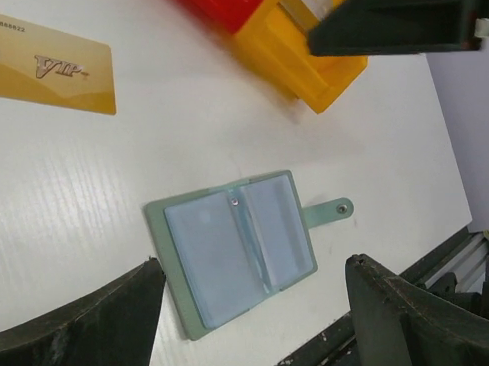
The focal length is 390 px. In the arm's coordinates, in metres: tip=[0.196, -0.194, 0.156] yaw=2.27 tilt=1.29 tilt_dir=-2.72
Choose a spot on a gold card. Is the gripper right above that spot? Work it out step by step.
Gold card: at (16, 59)
Going straight down, the gripper lands at: (106, 292)
Gap right in the picture ~ -0.074 m
Gap up in the picture ~ 0.134 m
Picture right, in the arm's axes = (cos(yaw), sin(yaw)) = (cos(2.27), sin(2.27)) = (-0.644, 0.765)
Picture up, in the arm's axes = (-sin(yaw), cos(yaw)) = (-0.765, -0.644)
Move = gap right * picture right + gap up * picture up = -0.074 * (-0.644, 0.765) + 0.134 * (-0.765, -0.644) = (-0.055, -0.143) m
New position = tip + move = (0.196, -0.194) + (-0.055, -0.143) = (0.141, -0.337) m
Distance to move = sqrt((-0.055)**2 + (-0.143)**2) = 0.153 m
Lined up (within 0.02 m)? 0.153 >= 0.02, so no
